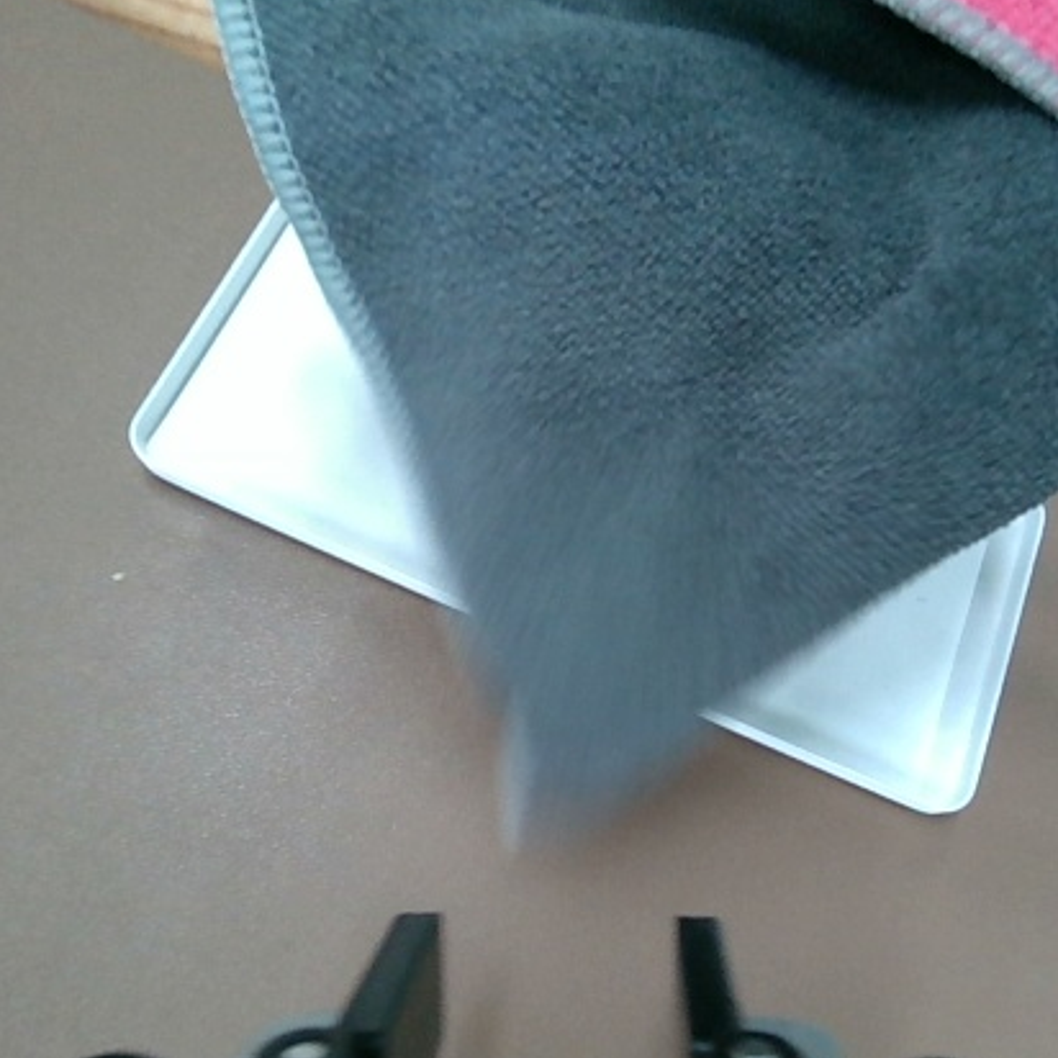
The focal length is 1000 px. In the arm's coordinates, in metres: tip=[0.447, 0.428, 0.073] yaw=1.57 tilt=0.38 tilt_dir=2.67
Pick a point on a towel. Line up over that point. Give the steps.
Towel: at (745, 281)
Where the gripper would land: (522, 935)
Offset right in the picture ≈ 0.024 m
Offset up in the picture ≈ 0.103 m
Picture right, in the arm's axes = (cos(yaw), sin(yaw)) = (cos(1.57), sin(1.57)) = (0.001, 1.000)
Picture up, in the arm's axes = (-sin(yaw), cos(yaw)) = (-1.000, 0.001)
Move = offset right · picture right + offset up · picture up = 0.024 · (0.001, 1.000) + 0.103 · (-1.000, 0.001) = (-0.103, 0.024) m
Goal = tip + move = (0.447, 0.428) + (-0.103, 0.024) = (0.344, 0.452) m
Length of the move = √((-0.103)² + 0.024²) = 0.106 m
Lined up to begin with (within 0.02 m)? 0.106 ≥ 0.02, so no
